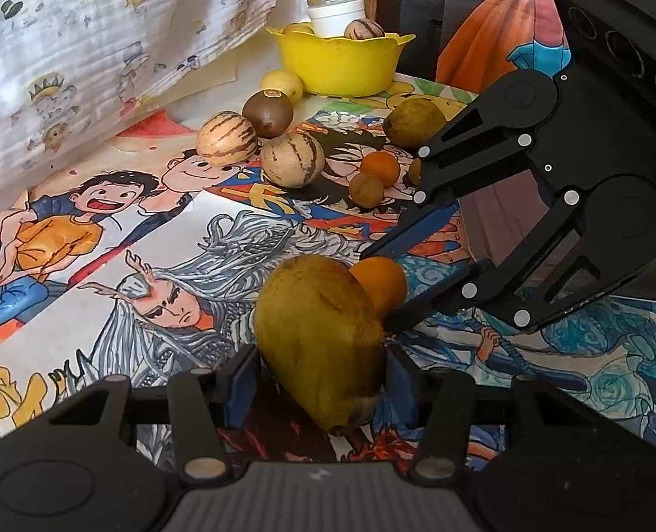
Range to the kiwi at x=267, y=113 in cm? Answer: Approx. 37.8 cm.
Range to the cartoon poster at x=52, y=262 in cm? Answer: Approx. 21.8 cm.
Range to the yellow bowl at x=338, y=64 in cm? Answer: Approx. 47.3 cm.
Range to the greenish-brown mango at x=320, y=342 in cm? Answer: Approx. 13.5 cm.
Range to point x=621, y=117 in cm? Answer: Approx. 13.2 cm.
